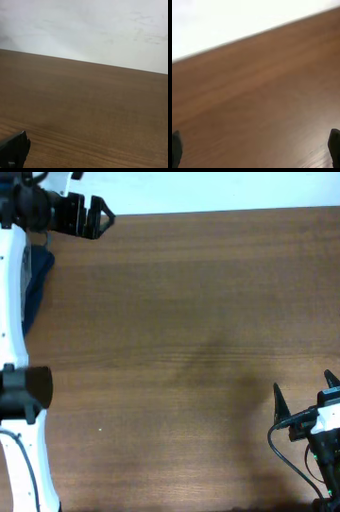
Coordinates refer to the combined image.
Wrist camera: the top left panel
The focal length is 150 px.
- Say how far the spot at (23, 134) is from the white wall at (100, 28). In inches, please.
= 20.8
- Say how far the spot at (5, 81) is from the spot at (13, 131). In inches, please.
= 8.6
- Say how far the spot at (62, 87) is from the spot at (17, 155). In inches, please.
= 14.9
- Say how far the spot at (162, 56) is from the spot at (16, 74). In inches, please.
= 20.4
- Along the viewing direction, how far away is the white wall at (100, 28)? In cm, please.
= 55.7
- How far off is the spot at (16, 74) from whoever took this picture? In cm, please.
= 52.3
